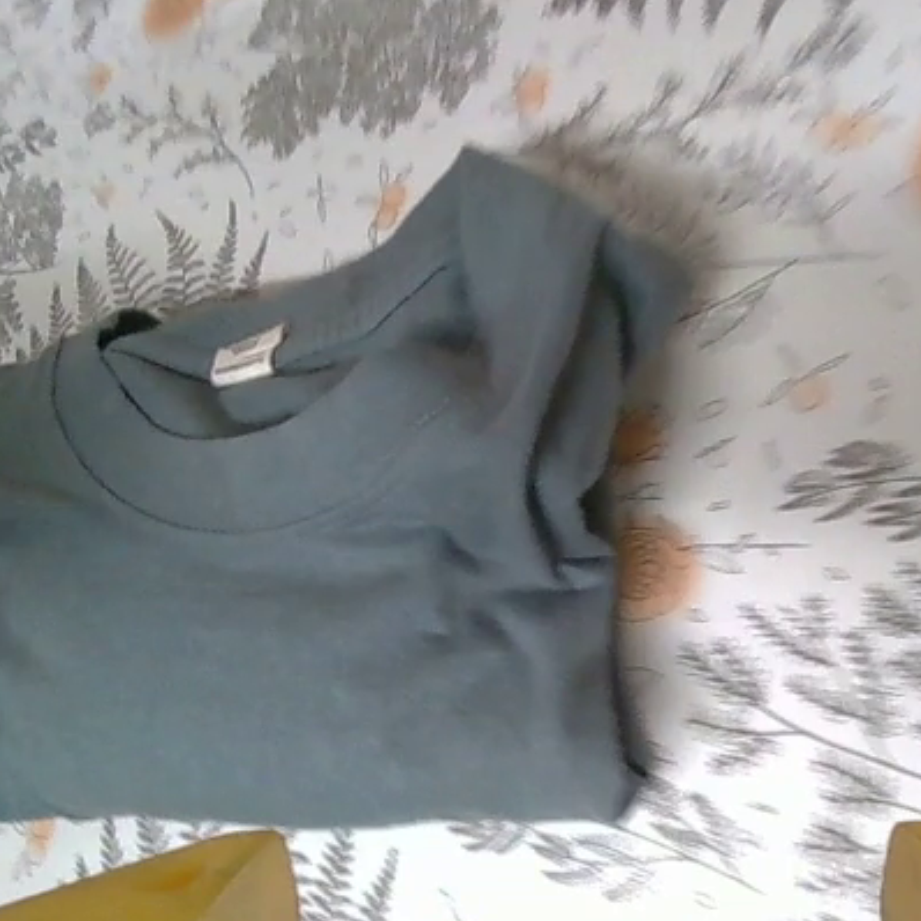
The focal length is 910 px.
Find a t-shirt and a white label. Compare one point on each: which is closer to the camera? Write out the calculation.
T-shirt: at (301, 593), depth ≈ 23.5 cm
White label: at (244, 362), depth ≈ 27.8 cm
Depths: 23.5 < 27.8
Closer to the camera: t-shirt
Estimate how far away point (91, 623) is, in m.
0.264
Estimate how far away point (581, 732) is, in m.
0.213
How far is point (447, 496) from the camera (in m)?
0.219
